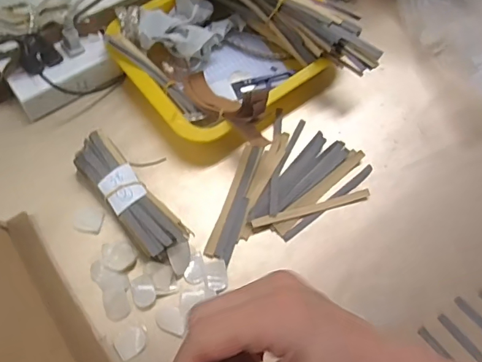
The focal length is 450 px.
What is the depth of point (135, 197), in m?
0.448
